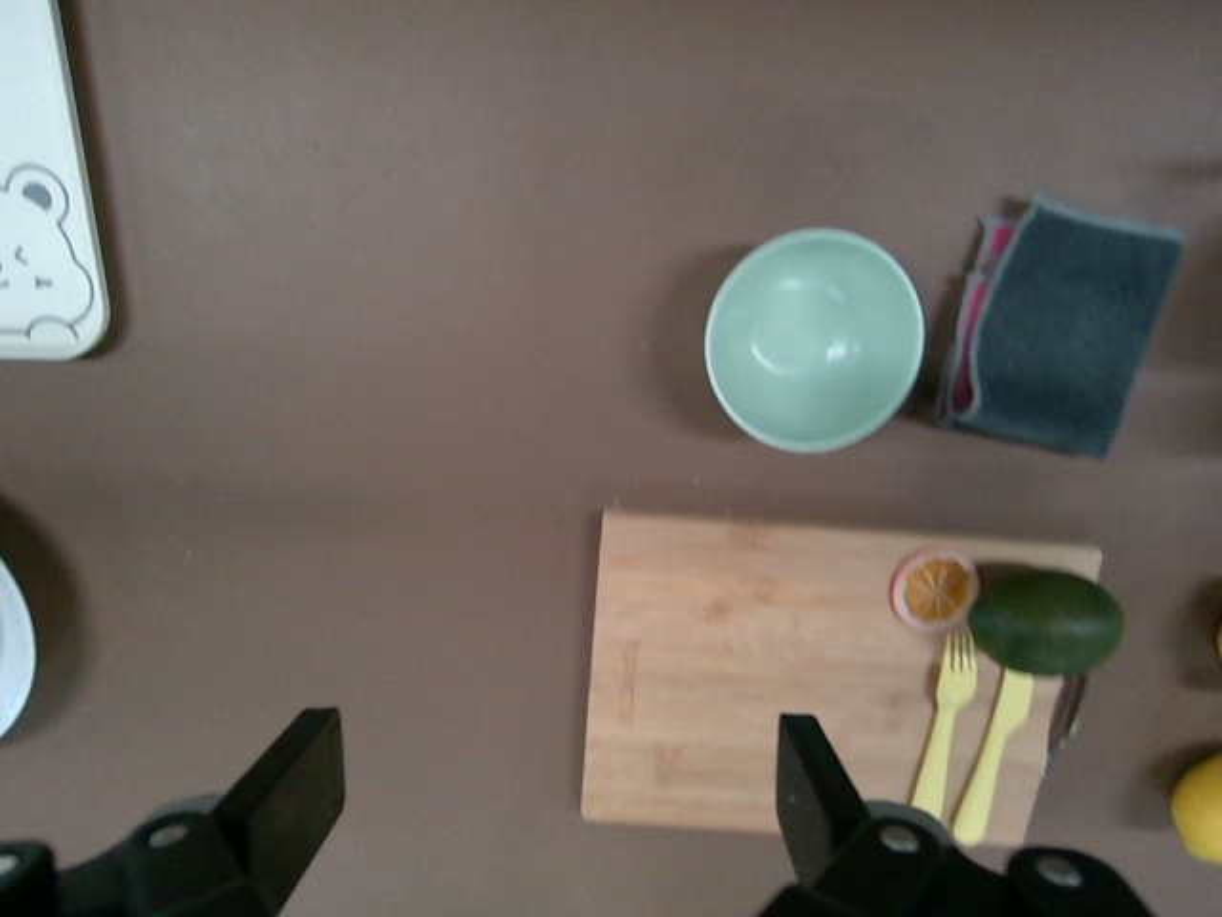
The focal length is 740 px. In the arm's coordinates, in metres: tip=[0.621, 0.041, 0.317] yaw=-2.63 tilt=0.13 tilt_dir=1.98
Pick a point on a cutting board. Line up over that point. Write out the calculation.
Cutting board: pixel (732, 625)
Spot straight below the gripper: (600, 432)
Offset right in the image ≈ 0.087 m
Offset up in the image ≈ -0.130 m
Image right, in the arm's axes = (cos(yaw), sin(yaw)) = (cos(-2.63), sin(-2.63)) = (-0.872, -0.490)
Image up, in the arm's axes = (-sin(yaw), cos(yaw)) = (0.490, -0.872)
Move = offset right · image right + offset up · image up = 0.087 · (-0.872, -0.490) + (-0.130) · (0.490, -0.872) = (-0.140, 0.071) m
Target = tip + move = (0.621, 0.041) + (-0.140, 0.071) = (0.481, 0.112) m
Length of the move = √((-0.140)² + 0.071²) = 0.157 m
Lined up already (within 0.02 m)? 0.157 ≥ 0.02, so no
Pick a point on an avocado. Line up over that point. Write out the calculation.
Avocado: pixel (1045, 621)
Spot straight below the gripper: (600, 432)
Offset right in the image ≈ 0.264 m
Offset up in the image ≈ -0.102 m
Image right, in the arm's axes = (cos(yaw), sin(yaw)) = (cos(-2.63), sin(-2.63)) = (-0.872, -0.490)
Image up, in the arm's axes = (-sin(yaw), cos(yaw)) = (0.490, -0.872)
Move = offset right · image right + offset up · image up = 0.264 · (-0.872, -0.490) + (-0.102) · (0.490, -0.872) = (-0.280, -0.040) m
Target = tip + move = (0.621, 0.041) + (-0.280, -0.040) = (0.341, 0.001) m
Length of the move = √((-0.280)² + (-0.040)²) = 0.283 m
Lined up already (within 0.02 m)? 0.283 ≥ 0.02, so no
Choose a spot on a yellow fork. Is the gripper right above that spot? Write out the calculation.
Yellow fork: pixel (957, 679)
Spot straight below the gripper: (600, 432)
Offset right in the image ≈ 0.240 m
Offset up in the image ≈ -0.168 m
Image right, in the arm's axes = (cos(yaw), sin(yaw)) = (cos(-2.63), sin(-2.63)) = (-0.872, -0.490)
Image up, in the arm's axes = (-sin(yaw), cos(yaw)) = (0.490, -0.872)
Move = offset right · image right + offset up · image up = 0.240 · (-0.872, -0.490) + (-0.168) · (0.490, -0.872) = (-0.292, 0.029) m
Target = tip + move = (0.621, 0.041) + (-0.292, 0.029) = (0.329, 0.070) m
Length of the move = √((-0.292)² + 0.029²) = 0.293 m
Lined up (within 0.02 m)? 0.293 ≥ 0.02, so no
